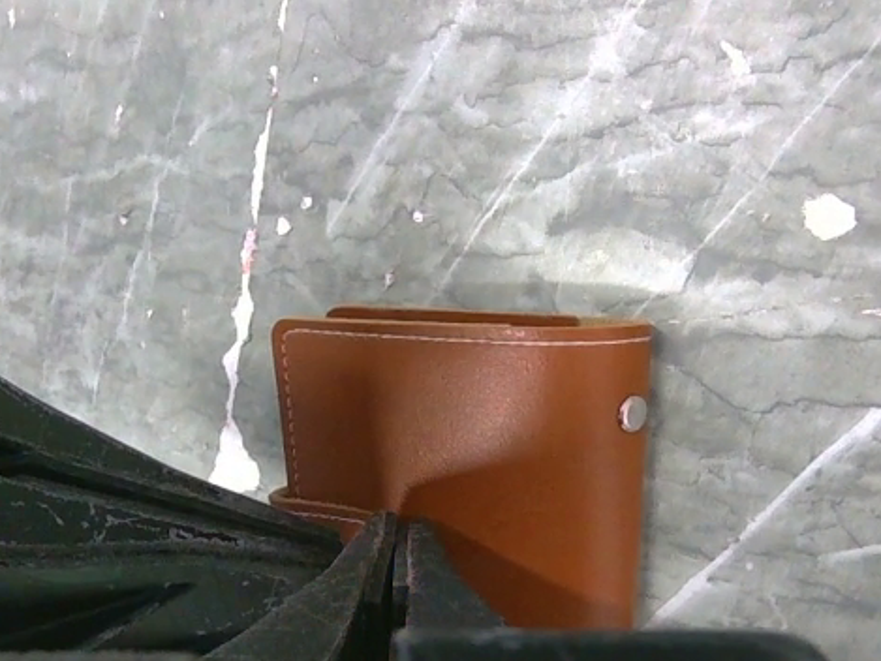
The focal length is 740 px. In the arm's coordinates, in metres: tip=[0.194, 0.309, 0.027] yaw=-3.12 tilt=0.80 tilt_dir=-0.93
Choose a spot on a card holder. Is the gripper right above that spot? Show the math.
Card holder: at (496, 427)
Spot straight below the gripper: (457, 499)
Offset right in the image ~ 0.016 m
Offset up in the image ~ 0.022 m
Image right, in the arm's axes = (cos(yaw), sin(yaw)) = (cos(-3.12), sin(-3.12)) = (-1.000, -0.022)
Image up, in the arm's axes = (-sin(yaw), cos(yaw)) = (0.022, -1.000)
Move = offset right * image right + offset up * image up = 0.016 * (-1.000, -0.022) + 0.022 * (0.022, -1.000) = (-0.016, -0.022) m
New position = tip + move = (0.194, 0.309) + (-0.016, -0.022) = (0.178, 0.287) m
Distance to move = sqrt((-0.016)**2 + (-0.022)**2) = 0.027 m
Lined up (within 0.02 m)? 0.027 >= 0.02, so no
